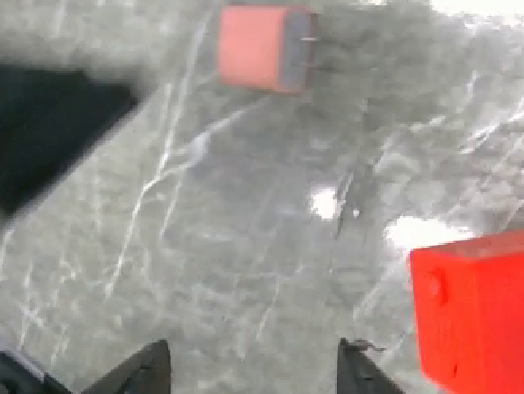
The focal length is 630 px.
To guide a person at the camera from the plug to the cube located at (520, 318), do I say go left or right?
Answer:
right
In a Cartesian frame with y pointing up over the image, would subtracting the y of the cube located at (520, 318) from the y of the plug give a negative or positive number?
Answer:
positive
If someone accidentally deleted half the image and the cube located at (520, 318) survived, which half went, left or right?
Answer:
left
